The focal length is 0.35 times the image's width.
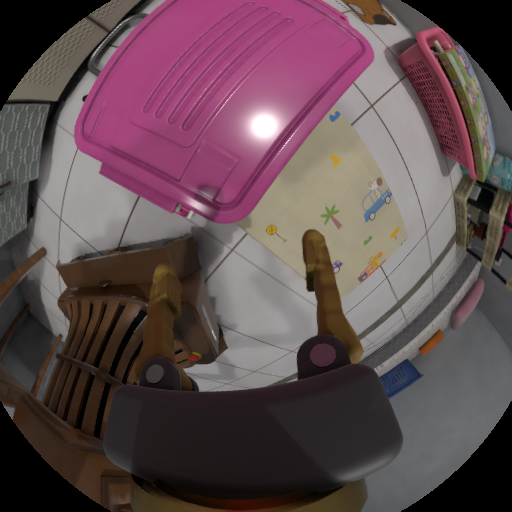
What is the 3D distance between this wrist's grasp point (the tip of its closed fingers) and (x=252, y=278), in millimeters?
419

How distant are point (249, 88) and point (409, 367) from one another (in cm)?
204.4

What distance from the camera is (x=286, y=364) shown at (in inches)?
35.90

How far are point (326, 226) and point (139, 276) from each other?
472 millimetres

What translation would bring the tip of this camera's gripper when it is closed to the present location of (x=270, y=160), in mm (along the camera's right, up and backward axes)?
(29, 100, -25)

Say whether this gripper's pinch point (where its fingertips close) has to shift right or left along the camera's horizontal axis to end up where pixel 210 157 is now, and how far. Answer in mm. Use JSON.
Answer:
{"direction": "left", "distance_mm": 31}

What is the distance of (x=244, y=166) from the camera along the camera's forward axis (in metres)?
0.162

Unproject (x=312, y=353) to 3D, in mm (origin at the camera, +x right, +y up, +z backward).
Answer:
(19, -33, -51)

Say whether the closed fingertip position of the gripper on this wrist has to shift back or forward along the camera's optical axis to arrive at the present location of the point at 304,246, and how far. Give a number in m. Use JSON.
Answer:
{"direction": "back", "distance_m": 0.018}

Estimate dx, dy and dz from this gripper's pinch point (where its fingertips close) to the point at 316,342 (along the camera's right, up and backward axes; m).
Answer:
(0.036, -0.026, 0.080)

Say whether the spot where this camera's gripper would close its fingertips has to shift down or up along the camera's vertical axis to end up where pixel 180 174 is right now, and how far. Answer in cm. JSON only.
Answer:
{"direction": "up", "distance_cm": 8.8}

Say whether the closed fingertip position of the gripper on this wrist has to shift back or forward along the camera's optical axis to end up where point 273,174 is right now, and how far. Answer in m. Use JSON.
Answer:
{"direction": "forward", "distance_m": 0.032}

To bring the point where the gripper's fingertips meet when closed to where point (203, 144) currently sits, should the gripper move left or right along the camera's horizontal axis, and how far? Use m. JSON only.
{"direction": "left", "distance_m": 0.037}

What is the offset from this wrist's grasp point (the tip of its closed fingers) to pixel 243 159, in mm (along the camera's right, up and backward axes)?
(2, 100, -23)

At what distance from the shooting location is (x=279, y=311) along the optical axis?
64.2 cm

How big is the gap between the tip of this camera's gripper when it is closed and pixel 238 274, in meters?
0.406

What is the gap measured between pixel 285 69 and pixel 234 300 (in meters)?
0.602

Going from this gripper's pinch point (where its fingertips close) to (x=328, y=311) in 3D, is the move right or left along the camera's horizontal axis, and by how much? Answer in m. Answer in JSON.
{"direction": "right", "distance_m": 0.045}

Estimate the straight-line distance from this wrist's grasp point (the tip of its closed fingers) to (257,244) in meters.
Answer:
0.358

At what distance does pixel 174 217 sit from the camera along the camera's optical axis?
42.4cm
